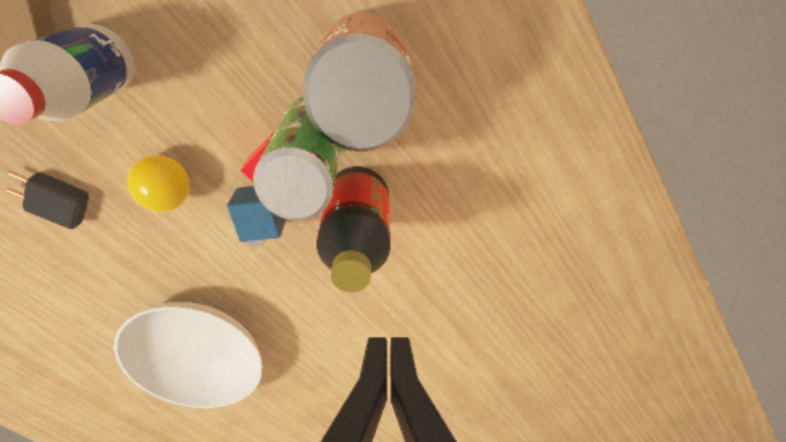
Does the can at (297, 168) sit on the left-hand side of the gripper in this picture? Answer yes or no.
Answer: Yes
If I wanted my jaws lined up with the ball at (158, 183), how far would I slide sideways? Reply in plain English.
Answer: The sideways correction needed to align the end effector with the ball at (158, 183) is 19.7 centimeters left.
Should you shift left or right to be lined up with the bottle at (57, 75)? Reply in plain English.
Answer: With the gripper as reference, the bottle at (57, 75) sits to the left.
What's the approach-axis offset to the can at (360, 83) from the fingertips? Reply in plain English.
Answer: In the gripper's forward direction, the gap from the tips to the can at (360, 83) measures 20.5 centimeters.
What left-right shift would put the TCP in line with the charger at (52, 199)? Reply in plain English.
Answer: The off-center distance of the charger at (52, 199) from the gripper centerline is 31.1 centimeters left.
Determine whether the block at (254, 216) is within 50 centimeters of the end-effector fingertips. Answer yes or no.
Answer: Yes
